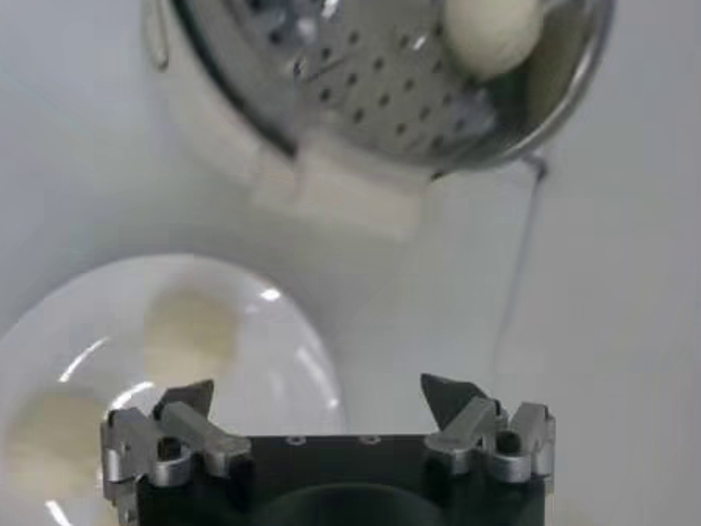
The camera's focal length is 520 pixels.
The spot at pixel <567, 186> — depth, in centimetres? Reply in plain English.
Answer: The depth is 61 cm.
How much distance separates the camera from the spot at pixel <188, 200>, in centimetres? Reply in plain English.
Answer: The spot at pixel <188, 200> sits about 43 cm away.
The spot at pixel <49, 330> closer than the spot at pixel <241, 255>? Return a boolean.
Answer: true
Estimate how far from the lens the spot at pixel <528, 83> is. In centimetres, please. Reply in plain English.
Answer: About 38 cm.
